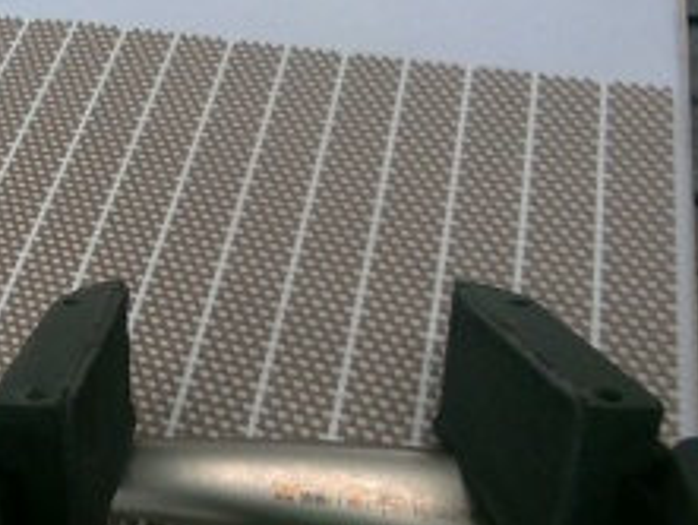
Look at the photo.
[INFO] viewer distance to the spot at pixel (317, 45): 15.4 cm
[INFO] viewer distance to the spot at pixel (251, 264): 12.6 cm
[INFO] viewer distance to the spot at pixel (478, 349): 8.9 cm
[INFO] viewer distance to the spot at pixel (604, 343): 12.2 cm
[INFO] viewer distance to the spot at pixel (61, 349): 7.4 cm
[INFO] viewer distance to the spot at pixel (506, 194): 13.6 cm
[INFO] depth reading for the spot at pixel (649, 1): 16.4 cm
